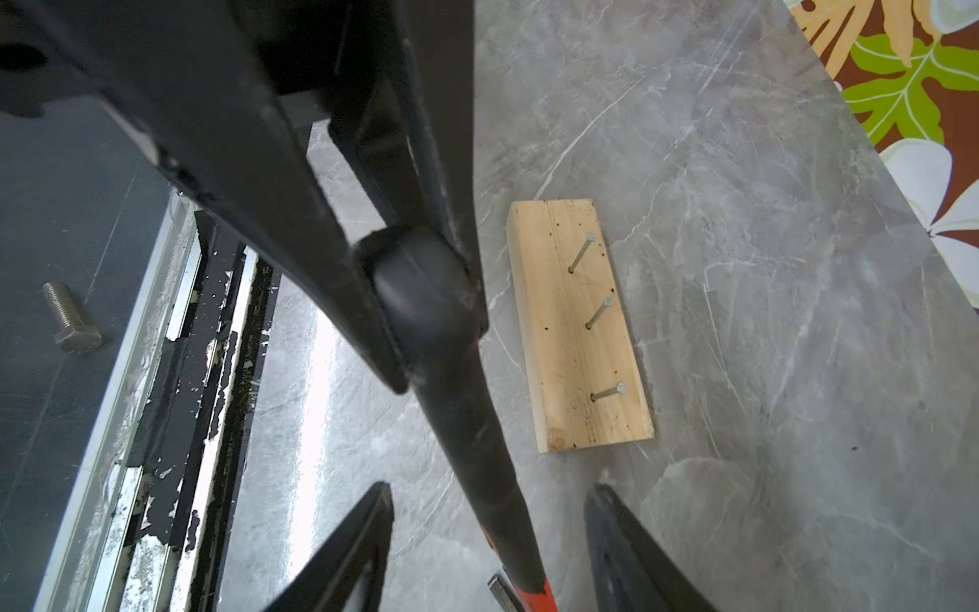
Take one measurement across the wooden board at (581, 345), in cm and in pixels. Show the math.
Actual size ≈ 20.0 cm
Endpoints: (559, 200), (597, 446)
Apparent size = √((597 − 559)² + (446 − 200)²) = 249 px
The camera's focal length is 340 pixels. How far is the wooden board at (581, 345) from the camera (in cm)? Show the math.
Distance from the camera = focal length × actual size ÷ apparent size = 340 × 20.0 ÷ 249 = 27.3 cm
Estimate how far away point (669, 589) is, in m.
0.062
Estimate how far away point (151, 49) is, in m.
0.043
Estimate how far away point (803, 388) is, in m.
0.314
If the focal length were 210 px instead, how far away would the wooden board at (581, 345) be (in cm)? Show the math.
Distance from the camera = focal length × actual size ÷ apparent size = 210 × 20.0 ÷ 249 = 16.9 cm
